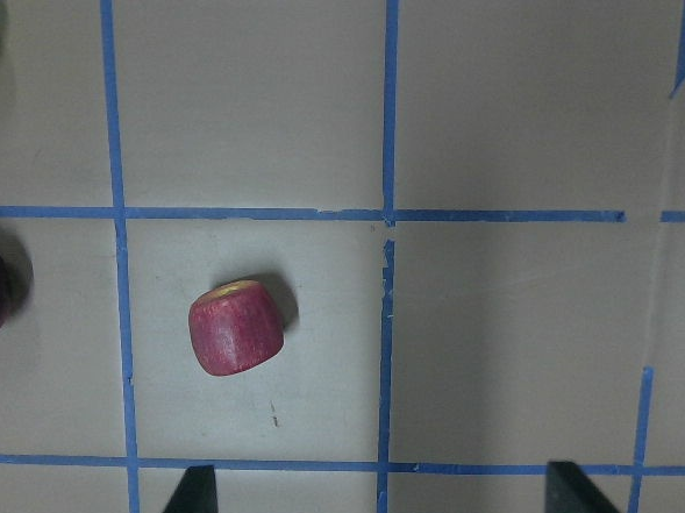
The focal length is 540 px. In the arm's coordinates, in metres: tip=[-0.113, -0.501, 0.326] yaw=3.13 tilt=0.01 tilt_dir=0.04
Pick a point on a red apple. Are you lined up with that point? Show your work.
Red apple: pixel (235, 330)
Spot straight below the gripper: (356, 303)
Offset right in the image ≈ -0.100 m
Offset up in the image ≈ -0.013 m
Image right, in the arm's axes = (cos(yaw), sin(yaw)) = (cos(3.13), sin(3.13)) = (-1.000, 0.012)
Image up, in the arm's axes = (-sin(yaw), cos(yaw)) = (-0.012, -1.000)
Move = offset right × image right + offset up × image up = -0.100 × (-1.000, 0.012) + (-0.013) × (-0.012, -1.000) = (0.100, 0.012) m
Goal = tip + move = (-0.113, -0.501) + (0.100, 0.012) = (-0.013, -0.489) m
Distance to move = √(0.100² + 0.012²) = 0.101 m
Lined up (within 0.02 m)? 0.101 ≥ 0.02, so no
